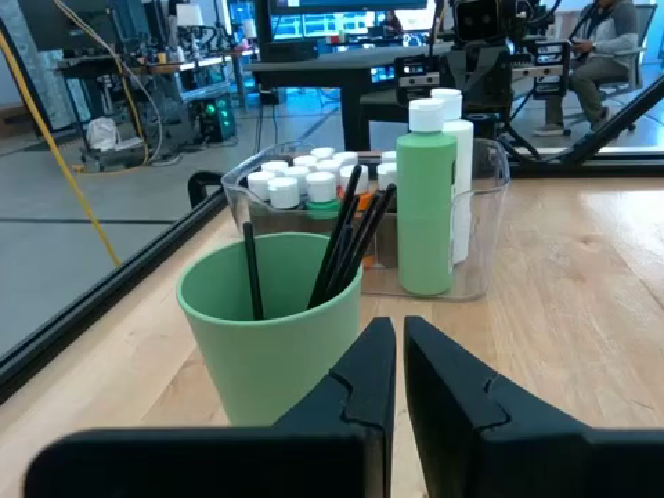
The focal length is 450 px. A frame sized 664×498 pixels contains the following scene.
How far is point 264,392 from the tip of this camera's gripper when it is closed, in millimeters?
109

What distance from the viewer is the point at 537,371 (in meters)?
0.305

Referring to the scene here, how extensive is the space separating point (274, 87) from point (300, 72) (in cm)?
10.9

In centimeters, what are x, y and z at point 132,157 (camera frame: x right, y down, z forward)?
(-188.0, -86.6, 430.3)

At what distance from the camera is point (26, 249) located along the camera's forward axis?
8.748ft

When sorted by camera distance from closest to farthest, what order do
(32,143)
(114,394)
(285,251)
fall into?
(285,251), (114,394), (32,143)

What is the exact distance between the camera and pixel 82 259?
249.4cm

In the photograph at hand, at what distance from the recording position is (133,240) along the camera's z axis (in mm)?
2685

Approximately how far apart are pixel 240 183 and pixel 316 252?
0.714ft

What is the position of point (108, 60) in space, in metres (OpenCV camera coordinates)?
(-1.830, -1.549, 3.749)

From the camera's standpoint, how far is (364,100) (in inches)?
43.51

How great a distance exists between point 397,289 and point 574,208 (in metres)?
0.301

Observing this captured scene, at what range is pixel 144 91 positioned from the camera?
3.973 m

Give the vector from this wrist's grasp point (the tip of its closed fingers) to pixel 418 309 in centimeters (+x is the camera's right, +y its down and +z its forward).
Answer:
(6.0, 3.2, 27.8)

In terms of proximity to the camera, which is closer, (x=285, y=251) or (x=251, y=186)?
(x=285, y=251)

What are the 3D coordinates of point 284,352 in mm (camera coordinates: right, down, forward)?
(-20, 43, 188)

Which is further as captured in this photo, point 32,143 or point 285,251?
point 32,143

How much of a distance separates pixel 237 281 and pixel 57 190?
4075mm

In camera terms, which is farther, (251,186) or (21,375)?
(251,186)

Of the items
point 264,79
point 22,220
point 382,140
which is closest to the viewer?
point 382,140

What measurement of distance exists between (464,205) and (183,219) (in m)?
0.375

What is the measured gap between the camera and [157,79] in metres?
4.300

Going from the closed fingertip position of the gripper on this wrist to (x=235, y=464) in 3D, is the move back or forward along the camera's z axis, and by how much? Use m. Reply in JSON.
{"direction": "back", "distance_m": 0.073}

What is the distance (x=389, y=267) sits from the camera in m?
0.404

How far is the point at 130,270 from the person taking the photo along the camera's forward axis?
18.52 inches

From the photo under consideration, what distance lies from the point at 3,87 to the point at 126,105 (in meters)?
2.337

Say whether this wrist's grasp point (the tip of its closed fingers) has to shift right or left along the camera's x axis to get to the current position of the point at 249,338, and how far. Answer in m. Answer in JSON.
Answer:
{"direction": "left", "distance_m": 0.048}
